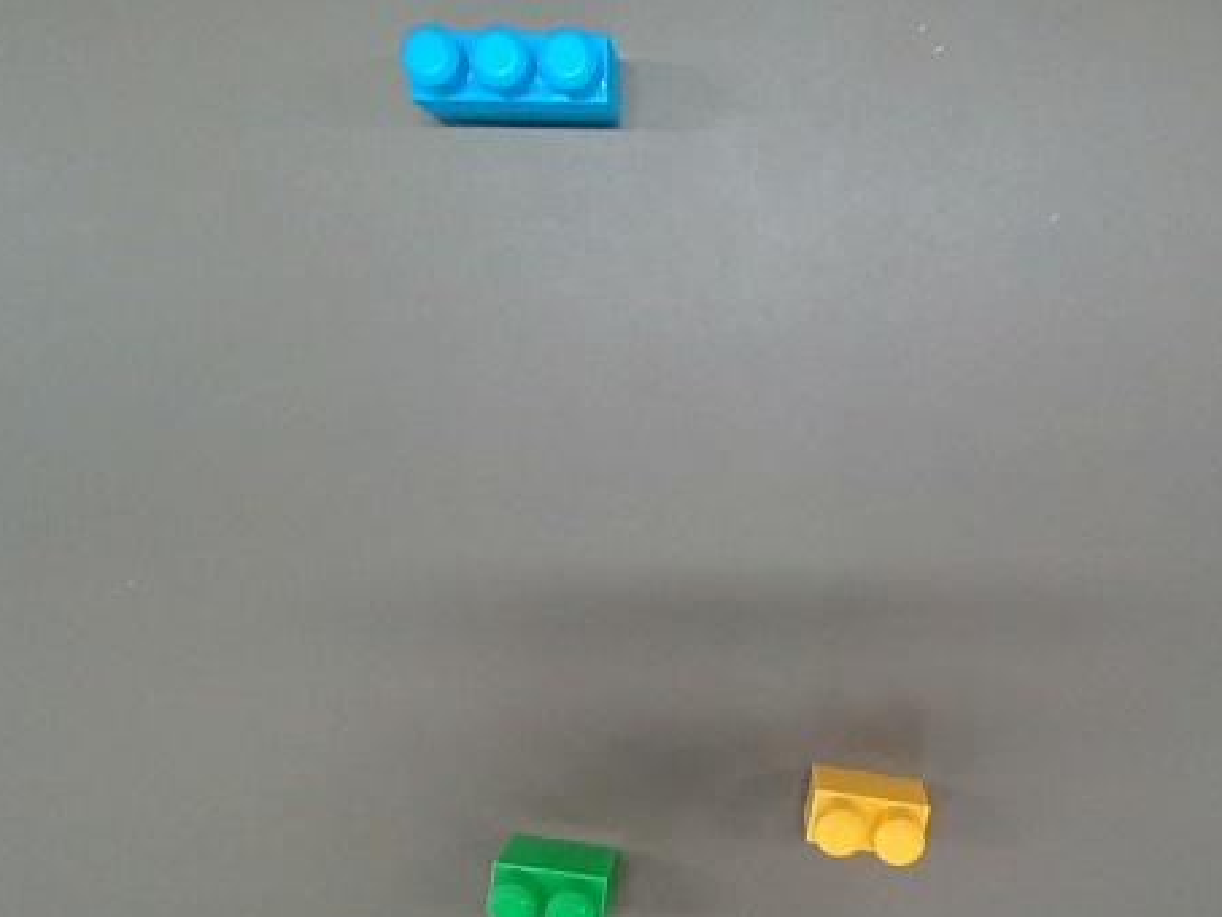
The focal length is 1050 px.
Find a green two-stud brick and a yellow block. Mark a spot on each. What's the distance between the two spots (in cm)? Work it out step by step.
Green two-stud brick: pixel (557, 888), depth: about 55.9 cm
Yellow block: pixel (867, 815), depth: about 55.5 cm
Difference across the image: about 17.1 cm
Depth difference = 55.9 - 55.5 = 0.4 cm
Straight-line distance = sqrt(difference across the image^2 + depth difference^2) = sqrt(17.1^2 + 0.4^2) = 17.1 cm
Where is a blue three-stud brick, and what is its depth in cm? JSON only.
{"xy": [511, 71], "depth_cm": 47.5}
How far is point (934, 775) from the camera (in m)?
0.589
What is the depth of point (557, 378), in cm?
54.8
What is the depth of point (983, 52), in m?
0.518
